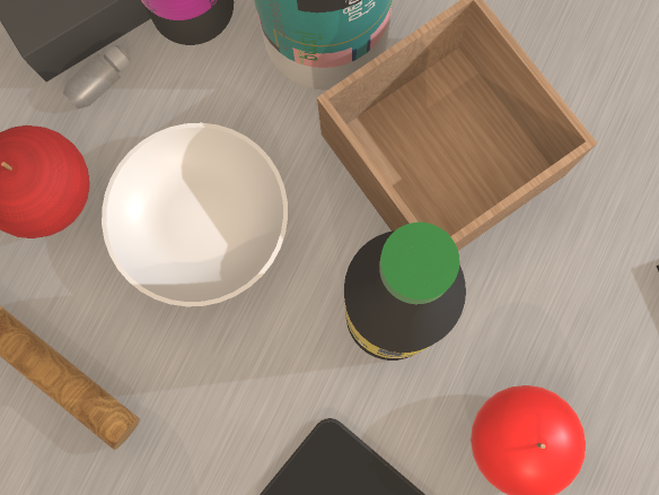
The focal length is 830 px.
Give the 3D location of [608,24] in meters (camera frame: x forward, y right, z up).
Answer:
(0.573, 0.193, 0.154)

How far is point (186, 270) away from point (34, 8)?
0.199 meters

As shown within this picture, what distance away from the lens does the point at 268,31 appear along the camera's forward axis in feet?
1.690

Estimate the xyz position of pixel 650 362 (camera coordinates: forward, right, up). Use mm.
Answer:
(534, 206, -74)

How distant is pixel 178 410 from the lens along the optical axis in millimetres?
536

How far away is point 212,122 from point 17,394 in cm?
22.3

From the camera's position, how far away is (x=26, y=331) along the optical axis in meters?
0.529

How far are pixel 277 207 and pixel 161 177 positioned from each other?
0.084 meters

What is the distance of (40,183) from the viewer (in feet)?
1.639

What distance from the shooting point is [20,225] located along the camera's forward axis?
1.668ft

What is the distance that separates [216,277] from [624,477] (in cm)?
28.9

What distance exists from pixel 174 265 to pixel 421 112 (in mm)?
196

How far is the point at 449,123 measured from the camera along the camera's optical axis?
22.09 inches

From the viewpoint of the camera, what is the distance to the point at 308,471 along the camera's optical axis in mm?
520

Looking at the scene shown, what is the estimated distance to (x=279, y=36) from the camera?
0.506 metres

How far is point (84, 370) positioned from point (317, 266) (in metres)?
0.169

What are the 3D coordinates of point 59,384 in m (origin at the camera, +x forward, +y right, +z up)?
(0.516, -0.170, -0.086)

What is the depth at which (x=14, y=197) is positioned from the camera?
0.498m
